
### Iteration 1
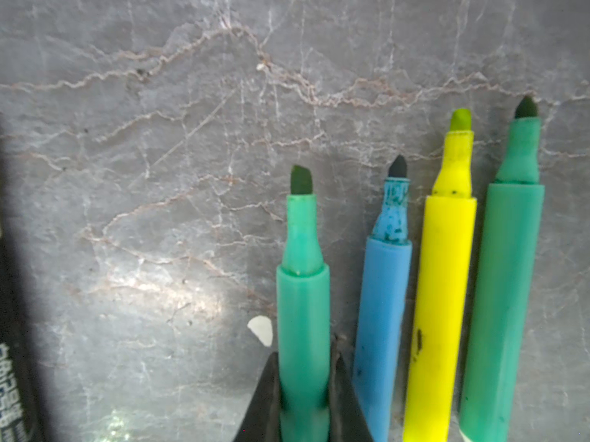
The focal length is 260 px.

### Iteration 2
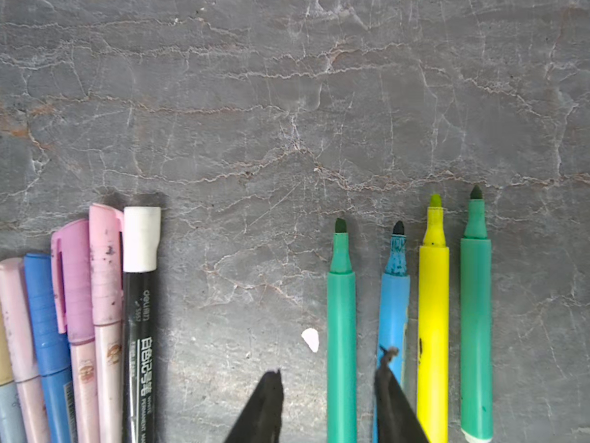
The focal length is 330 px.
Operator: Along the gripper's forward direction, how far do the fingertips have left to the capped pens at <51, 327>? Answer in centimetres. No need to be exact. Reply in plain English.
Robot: Only counting the approach direction, the capped pens at <51, 327> is forward of the fingertip plane by 6 centimeters.
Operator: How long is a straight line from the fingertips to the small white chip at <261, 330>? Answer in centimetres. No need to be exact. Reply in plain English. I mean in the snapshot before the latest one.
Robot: The distance separating the small white chip at <261, 330> from the fingertips is 2 centimeters.
